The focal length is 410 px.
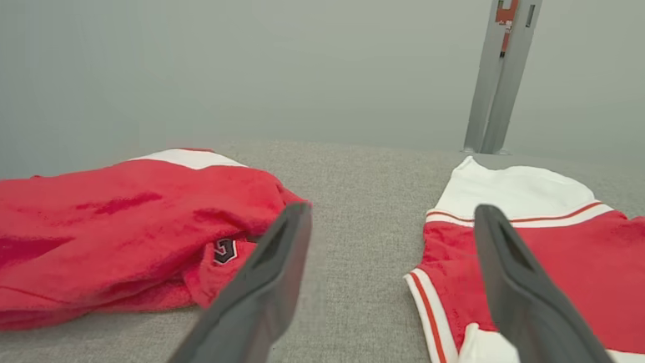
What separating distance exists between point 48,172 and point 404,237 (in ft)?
2.800

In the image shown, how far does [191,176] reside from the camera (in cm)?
34.4

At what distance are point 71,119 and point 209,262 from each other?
0.732 meters

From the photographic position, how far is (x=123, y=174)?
33.8 cm

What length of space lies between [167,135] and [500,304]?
32.17 inches

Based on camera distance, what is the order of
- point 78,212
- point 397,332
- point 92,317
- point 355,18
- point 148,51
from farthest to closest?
point 148,51, point 355,18, point 78,212, point 92,317, point 397,332

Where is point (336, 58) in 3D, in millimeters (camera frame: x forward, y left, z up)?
(709, -27, 209)

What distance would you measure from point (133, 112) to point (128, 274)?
2.130 feet

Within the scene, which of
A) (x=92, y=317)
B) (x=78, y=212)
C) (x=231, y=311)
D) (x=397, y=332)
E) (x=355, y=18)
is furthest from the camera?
(x=355, y=18)

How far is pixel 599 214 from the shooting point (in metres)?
0.299

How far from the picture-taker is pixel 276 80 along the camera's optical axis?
2.436 feet

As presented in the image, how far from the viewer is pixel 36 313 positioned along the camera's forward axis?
229 millimetres

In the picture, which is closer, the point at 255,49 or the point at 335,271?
the point at 335,271

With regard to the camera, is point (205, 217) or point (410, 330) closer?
point (410, 330)

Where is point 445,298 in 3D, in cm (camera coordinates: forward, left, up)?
(23.0, -7.2, -6.9)

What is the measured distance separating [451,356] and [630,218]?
0.238 m

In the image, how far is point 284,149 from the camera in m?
0.445

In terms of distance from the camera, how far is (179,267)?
25.0 cm

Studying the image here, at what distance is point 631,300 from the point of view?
237mm

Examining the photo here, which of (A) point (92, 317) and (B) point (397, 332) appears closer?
(B) point (397, 332)

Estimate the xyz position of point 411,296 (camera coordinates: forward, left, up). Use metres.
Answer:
(0.250, -0.057, -0.073)

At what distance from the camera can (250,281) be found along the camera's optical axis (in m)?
0.083

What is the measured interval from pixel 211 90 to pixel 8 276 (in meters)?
0.572
